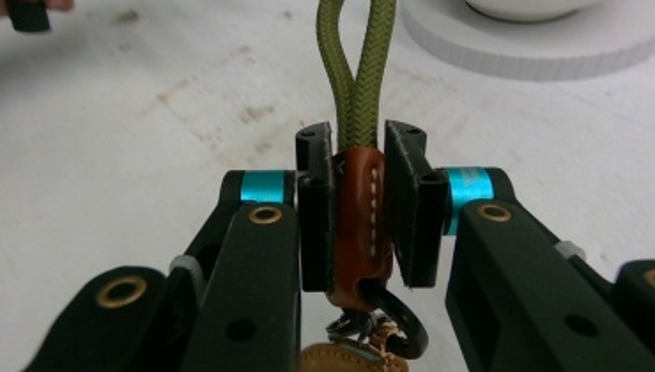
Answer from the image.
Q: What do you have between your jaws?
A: A keychain or strap's leather part.
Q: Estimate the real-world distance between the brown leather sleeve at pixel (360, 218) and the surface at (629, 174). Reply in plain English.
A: That's roughly 14.3 cm.
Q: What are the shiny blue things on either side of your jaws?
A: Metallic bands on the gripper's joints.
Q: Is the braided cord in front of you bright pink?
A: No, it's olive green.
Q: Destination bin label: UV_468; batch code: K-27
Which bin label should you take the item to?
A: UV_468
